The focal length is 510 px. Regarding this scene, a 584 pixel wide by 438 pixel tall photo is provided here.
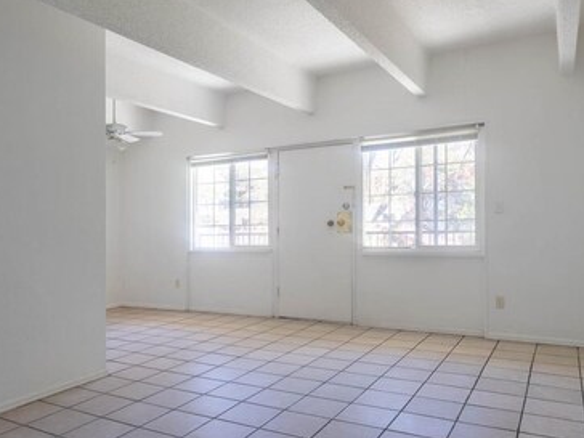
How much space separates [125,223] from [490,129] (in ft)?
15.9

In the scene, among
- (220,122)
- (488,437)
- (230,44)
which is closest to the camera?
(488,437)

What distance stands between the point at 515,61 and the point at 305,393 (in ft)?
12.1

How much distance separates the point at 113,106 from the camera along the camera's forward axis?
658 centimetres

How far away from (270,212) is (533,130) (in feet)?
9.45

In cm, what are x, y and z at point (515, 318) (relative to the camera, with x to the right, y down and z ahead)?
(207, 95, 502)

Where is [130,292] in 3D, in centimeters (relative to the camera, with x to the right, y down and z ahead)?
(-238, 109, 722)

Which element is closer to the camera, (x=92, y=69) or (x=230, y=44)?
(x=92, y=69)

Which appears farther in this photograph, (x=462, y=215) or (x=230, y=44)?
(x=462, y=215)

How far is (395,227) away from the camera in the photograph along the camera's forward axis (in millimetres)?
5623

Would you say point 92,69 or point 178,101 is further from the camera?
point 178,101

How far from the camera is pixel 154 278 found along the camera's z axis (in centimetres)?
705

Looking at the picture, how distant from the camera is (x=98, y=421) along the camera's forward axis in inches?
108

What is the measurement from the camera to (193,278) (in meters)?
6.79

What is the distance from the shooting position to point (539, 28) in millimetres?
4839

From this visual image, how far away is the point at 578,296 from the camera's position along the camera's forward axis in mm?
4804

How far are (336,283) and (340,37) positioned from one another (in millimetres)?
2599

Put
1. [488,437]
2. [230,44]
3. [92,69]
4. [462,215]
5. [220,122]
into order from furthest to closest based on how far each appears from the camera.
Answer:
[220,122] > [462,215] > [230,44] > [92,69] > [488,437]

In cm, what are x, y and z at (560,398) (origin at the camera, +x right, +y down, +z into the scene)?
(164, 112, 332)

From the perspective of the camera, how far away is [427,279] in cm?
539

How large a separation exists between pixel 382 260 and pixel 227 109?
8.97 feet

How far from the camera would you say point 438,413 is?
300cm

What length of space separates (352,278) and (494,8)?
2.88m
